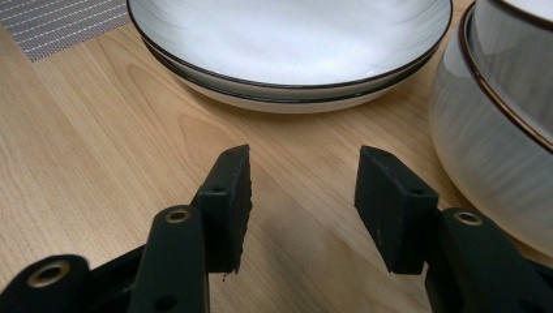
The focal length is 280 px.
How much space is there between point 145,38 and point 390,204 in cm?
12.5

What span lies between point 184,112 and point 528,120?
0.478 feet

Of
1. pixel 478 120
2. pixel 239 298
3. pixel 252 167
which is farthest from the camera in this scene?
pixel 252 167

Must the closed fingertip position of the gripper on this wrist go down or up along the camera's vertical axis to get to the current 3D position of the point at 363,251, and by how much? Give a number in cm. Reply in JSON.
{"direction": "down", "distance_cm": 3.3}

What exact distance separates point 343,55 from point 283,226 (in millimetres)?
111

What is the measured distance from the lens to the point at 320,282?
111 mm

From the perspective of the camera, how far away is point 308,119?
0.515 ft

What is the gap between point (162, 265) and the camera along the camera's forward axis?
52mm

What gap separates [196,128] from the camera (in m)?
0.153

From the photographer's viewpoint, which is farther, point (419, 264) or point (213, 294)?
point (213, 294)

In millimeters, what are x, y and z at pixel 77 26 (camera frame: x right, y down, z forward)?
(-144, -94, 204)

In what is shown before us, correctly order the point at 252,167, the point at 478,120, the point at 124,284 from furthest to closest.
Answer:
the point at 252,167 > the point at 478,120 > the point at 124,284

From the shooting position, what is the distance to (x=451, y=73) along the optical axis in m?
0.097

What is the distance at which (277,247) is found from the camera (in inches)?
4.65

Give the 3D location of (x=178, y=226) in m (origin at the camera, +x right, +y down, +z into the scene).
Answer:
(-0.022, 0.016, 0.063)

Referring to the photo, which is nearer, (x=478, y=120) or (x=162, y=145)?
(x=478, y=120)

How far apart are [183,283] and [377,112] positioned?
0.465 feet

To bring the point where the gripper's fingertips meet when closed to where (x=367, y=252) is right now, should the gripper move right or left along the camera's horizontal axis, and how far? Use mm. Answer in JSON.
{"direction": "right", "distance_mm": 29}

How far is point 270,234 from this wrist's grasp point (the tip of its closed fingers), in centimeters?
3.0

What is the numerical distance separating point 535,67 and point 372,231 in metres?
0.057

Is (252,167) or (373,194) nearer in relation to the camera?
(373,194)

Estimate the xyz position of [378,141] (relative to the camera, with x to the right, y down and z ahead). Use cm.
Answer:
(5.4, -0.8, 14.9)

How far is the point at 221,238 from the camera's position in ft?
0.233

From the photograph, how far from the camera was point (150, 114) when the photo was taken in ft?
0.519

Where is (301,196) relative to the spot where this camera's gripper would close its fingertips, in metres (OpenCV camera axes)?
(0.003, 0.012, 0.019)

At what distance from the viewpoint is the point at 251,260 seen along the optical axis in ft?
0.377

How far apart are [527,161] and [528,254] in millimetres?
48
